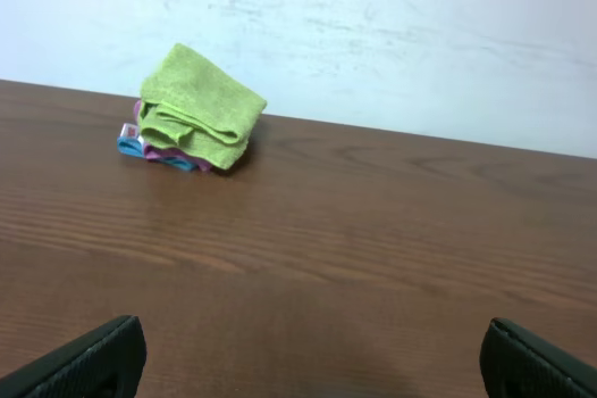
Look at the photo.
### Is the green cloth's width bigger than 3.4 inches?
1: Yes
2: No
1

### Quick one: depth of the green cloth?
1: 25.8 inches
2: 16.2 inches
2

